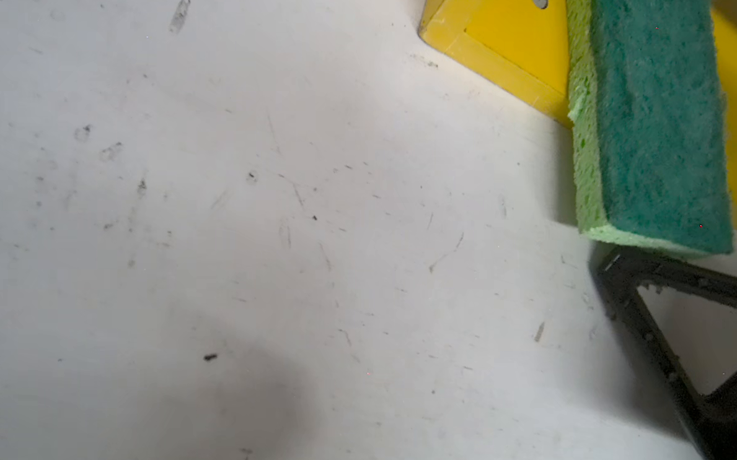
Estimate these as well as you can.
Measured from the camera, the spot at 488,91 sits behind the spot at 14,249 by 7 cm.
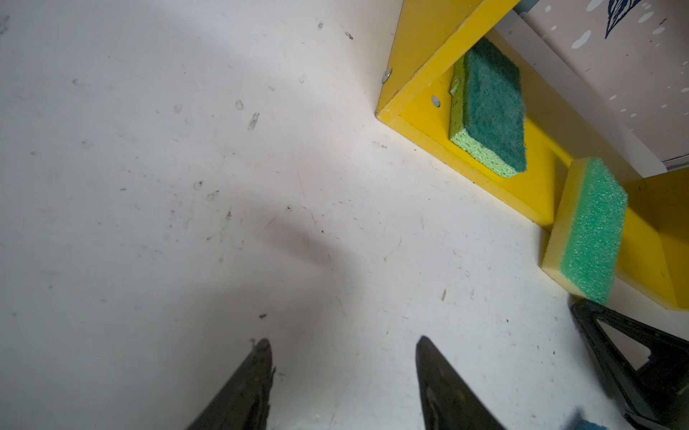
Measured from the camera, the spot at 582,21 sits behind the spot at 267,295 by 28 cm.
